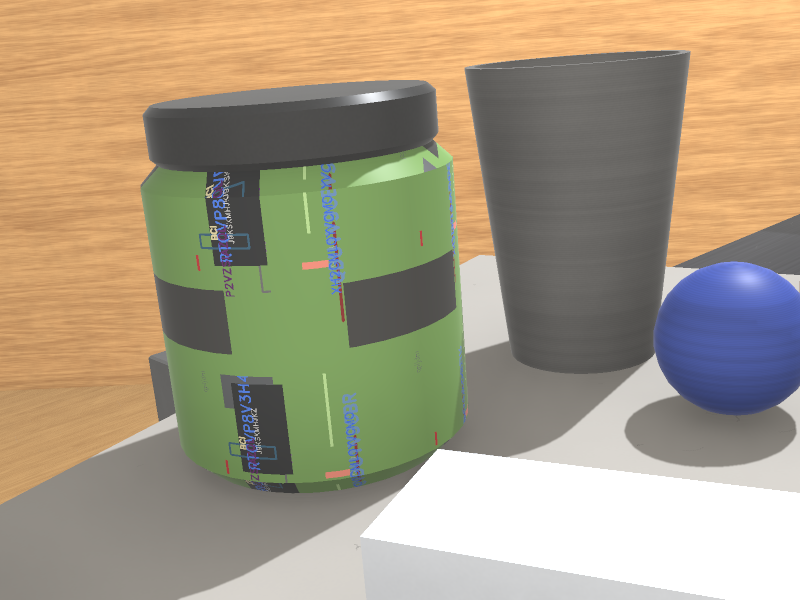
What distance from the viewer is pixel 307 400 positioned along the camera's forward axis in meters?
0.223

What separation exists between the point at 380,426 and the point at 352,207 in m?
0.055

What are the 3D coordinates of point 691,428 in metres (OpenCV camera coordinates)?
(0.080, 0.035, 0.256)

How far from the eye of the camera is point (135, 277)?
2602 millimetres

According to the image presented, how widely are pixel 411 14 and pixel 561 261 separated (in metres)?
2.176

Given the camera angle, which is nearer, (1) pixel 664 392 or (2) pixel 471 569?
(2) pixel 471 569

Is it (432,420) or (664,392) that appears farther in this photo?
(664,392)

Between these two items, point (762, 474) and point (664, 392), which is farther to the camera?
point (664, 392)

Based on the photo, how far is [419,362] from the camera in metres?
0.233

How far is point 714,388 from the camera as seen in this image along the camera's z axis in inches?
9.66

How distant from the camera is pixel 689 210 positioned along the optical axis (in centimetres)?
242.9

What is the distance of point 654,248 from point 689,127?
2220mm

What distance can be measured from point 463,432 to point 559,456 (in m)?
0.031

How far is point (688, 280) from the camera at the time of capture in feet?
0.840

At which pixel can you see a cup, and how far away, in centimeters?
(580, 199), 27.9 centimeters

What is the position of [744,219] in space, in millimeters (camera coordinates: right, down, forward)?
(902, -211, 2425)

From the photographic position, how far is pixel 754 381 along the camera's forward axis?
24.1 cm

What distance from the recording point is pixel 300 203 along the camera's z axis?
210 millimetres

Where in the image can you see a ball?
[731, 338]
